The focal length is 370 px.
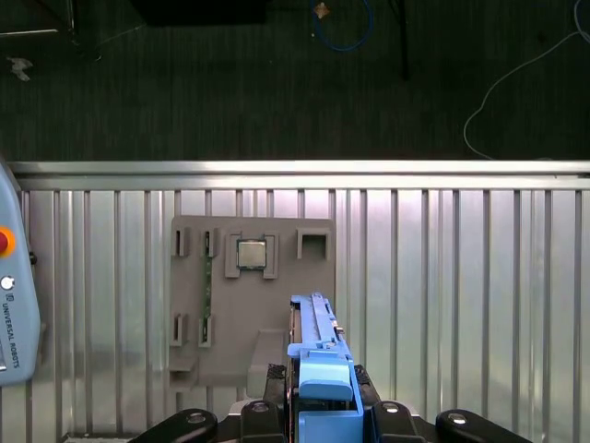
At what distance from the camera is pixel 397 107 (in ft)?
4.220

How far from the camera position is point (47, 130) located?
50.53 inches

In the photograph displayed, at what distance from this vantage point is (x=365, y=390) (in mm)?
128

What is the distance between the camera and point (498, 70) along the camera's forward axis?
129.2 centimetres

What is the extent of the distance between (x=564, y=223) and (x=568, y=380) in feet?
0.671

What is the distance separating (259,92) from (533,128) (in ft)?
3.237

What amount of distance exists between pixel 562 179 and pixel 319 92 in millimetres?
948

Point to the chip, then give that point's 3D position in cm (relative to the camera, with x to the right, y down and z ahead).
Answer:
(251, 254), at (-5.4, 3.5, 44.9)

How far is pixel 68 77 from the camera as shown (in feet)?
4.203

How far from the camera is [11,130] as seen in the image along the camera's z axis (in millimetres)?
1284

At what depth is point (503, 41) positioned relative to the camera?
50.93 inches

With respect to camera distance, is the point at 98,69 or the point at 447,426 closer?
the point at 447,426

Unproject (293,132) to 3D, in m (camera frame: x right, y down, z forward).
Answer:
(-0.006, -0.327, 1.283)

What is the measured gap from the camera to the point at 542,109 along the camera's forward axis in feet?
4.241

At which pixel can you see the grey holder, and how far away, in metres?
[253,305], 0.460 metres

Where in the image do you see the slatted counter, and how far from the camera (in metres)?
(461, 278), 0.470 metres

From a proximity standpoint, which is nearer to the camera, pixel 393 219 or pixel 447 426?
pixel 447 426

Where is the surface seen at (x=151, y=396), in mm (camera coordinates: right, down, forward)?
(-187, 222, 471)

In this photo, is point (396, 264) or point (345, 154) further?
point (345, 154)

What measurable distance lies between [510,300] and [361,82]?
1013 millimetres
